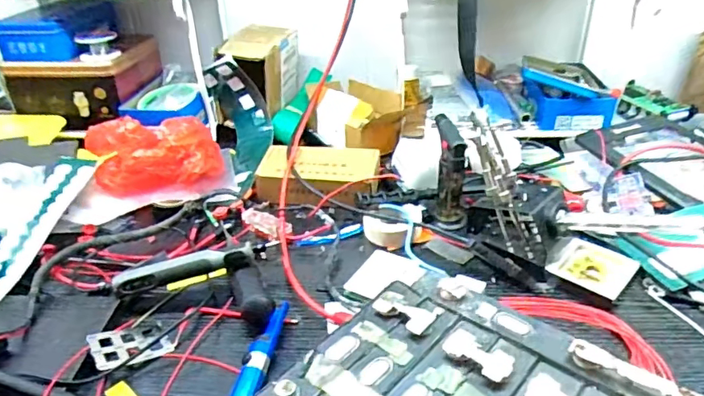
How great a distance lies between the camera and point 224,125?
2.658 ft

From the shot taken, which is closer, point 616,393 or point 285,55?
point 616,393

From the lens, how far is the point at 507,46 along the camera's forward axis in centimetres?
92.2

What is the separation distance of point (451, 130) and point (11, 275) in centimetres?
48.1

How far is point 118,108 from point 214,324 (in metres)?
0.397

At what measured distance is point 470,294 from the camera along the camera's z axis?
37.0 cm

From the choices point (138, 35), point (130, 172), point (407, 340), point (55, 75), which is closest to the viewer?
point (407, 340)

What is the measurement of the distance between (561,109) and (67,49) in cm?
69.6

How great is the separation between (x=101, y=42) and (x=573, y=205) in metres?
0.657

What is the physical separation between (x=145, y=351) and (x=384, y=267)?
0.773 ft

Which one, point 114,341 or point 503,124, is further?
point 503,124

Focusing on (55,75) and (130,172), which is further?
(55,75)

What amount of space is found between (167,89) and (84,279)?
346 millimetres

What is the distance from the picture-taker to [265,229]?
59.8 centimetres

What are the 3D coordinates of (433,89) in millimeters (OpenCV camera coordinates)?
(132, -175, 838)

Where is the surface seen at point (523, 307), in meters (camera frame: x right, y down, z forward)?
(0.164, 0.104, 0.497)

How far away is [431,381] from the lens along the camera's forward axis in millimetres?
309

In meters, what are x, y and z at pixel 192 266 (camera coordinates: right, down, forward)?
(-0.152, 0.065, 0.493)

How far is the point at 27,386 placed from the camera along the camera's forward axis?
0.424m

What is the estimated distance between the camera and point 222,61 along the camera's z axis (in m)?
0.729

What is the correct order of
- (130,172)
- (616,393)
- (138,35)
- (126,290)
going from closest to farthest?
(616,393), (126,290), (130,172), (138,35)

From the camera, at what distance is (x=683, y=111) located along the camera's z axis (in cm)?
78.3

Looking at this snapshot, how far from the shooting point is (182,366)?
0.443 metres
